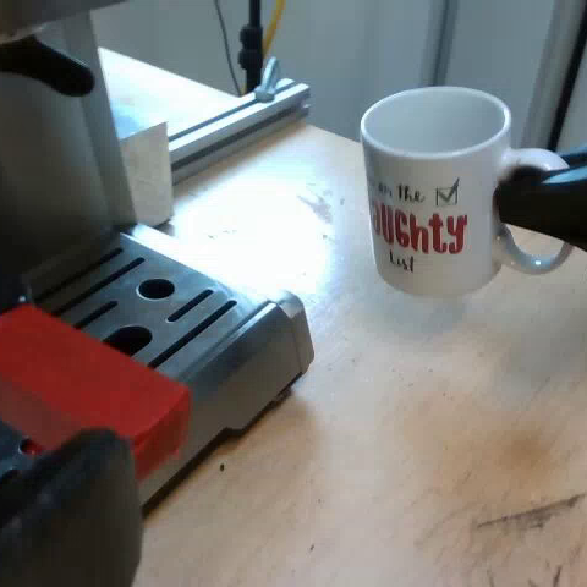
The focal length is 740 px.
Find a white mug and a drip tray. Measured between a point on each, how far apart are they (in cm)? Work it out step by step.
White mug: pixel (440, 155), depth ≈ 36.1 cm
Drip tray: pixel (236, 345), depth ≈ 36.9 cm
Difference across the image ≈ 13.7 cm
Depth difference = 36.9 - 36.1 = 0.8 cm
Total distance = sqrt(difference across the image^2 + depth difference^2) = sqrt(13.7^2 + 0.8^2) = 13.7 cm
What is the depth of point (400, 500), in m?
0.375
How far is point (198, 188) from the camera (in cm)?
60.1
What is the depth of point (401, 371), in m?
0.453
